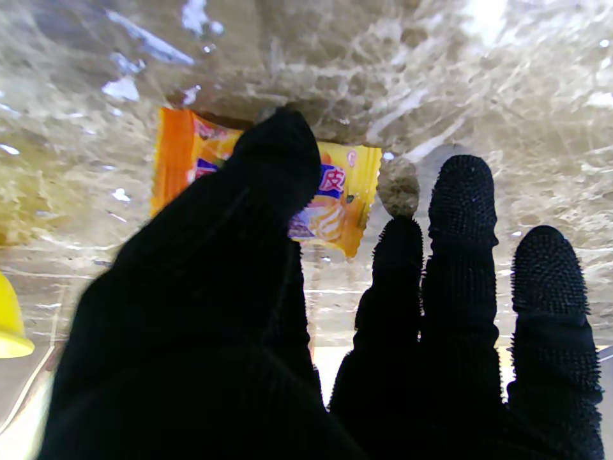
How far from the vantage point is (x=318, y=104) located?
0.327 feet

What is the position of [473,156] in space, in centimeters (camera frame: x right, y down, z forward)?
(5.5, -2.4, 11.0)

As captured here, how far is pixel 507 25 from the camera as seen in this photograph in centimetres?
7.4

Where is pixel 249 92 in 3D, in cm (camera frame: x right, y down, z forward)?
(-1.5, -3.8, 9.8)

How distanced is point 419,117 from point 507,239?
9.9 centimetres

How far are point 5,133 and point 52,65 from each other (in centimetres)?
4.0

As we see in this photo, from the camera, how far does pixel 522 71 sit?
84mm

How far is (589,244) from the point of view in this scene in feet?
0.530

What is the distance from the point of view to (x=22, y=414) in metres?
0.447

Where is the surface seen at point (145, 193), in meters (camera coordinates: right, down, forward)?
(-0.063, -0.015, 0.148)

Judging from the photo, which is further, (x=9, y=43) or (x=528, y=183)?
(x=528, y=183)

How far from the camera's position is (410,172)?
0.123m

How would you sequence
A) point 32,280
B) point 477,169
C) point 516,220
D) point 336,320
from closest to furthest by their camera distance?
point 477,169, point 516,220, point 32,280, point 336,320

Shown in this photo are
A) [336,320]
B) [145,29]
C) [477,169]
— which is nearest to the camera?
[145,29]

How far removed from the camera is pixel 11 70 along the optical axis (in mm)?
99

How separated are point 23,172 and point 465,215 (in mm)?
158

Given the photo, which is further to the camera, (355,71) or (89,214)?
(89,214)

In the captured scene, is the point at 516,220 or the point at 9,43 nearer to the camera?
the point at 9,43

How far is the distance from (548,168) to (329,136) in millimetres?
80

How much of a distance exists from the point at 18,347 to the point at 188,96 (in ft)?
0.599

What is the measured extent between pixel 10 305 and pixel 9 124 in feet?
0.372

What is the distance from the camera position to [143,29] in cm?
8.6

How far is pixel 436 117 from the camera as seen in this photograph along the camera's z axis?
0.100 metres
